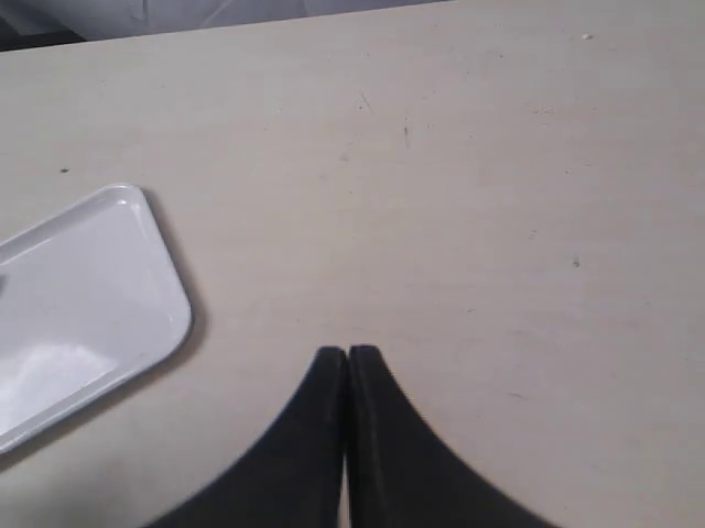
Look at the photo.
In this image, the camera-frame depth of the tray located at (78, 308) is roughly 44.9 cm.
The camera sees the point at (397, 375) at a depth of 36.7 cm.
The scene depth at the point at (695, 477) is 30.0 cm.
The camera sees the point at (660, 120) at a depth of 43.6 cm.
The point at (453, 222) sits 42.5 cm from the camera.
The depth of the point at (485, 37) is 53.5 cm.
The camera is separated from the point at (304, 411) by 8.7 cm.
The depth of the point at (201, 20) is 81.7 cm.
